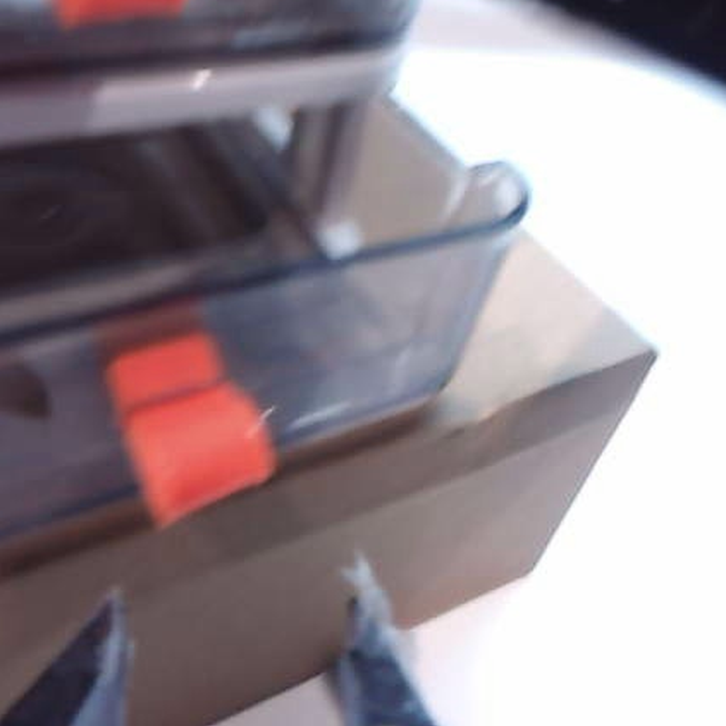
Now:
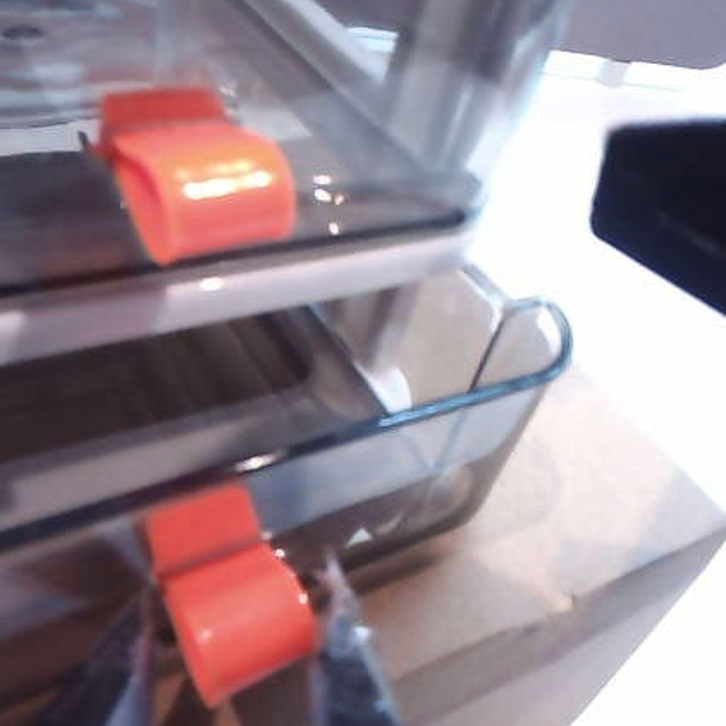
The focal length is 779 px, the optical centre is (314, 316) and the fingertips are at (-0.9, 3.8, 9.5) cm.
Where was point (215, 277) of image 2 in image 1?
[138, 76]
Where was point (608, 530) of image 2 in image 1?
[537, 352]
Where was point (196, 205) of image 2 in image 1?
out of view
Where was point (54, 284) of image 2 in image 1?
out of view
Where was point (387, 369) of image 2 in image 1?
[338, 218]
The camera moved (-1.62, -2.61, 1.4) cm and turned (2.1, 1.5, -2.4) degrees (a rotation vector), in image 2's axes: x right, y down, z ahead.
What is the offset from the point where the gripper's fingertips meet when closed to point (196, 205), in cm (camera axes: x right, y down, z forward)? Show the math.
In image 1: out of view, so can't triangulate
Depth ≈ 8.7 cm
Right of the camera = (x - centre x) × depth / focal length = (196 - 314) × 8.7 / 779 = -1.3 cm
Down from the camera = (y - centre y) × depth / focal length = (205 - 316) × 8.7 / 779 = -1.2 cm
From the fingertips = (right, down, depth) - fingertips = (-1.3, -1.2, 8.7) - (-0.9, 3.8, 9.5) = (-0.4, -5.0, -0.8) cm
Between the fingers? no
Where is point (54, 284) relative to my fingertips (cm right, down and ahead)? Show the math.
In image 1: out of view, so can't triangulate
Depth ≈ 9.8 cm
Right of the camera = (x - centre x) × depth / focal length = (54 - 314) × 9.8 / 779 = -3.3 cm
Down from the camera = (y - centre y) × depth / focal length = (284 - 316) × 9.8 / 779 = -0.4 cm
From the fingertips = (right, down, depth) - fingertips = (-3.3, -0.4, 9.8) - (-0.9, 3.8, 9.5) = (-2.4, -4.2, 0.3) cm
Between the fingers? no
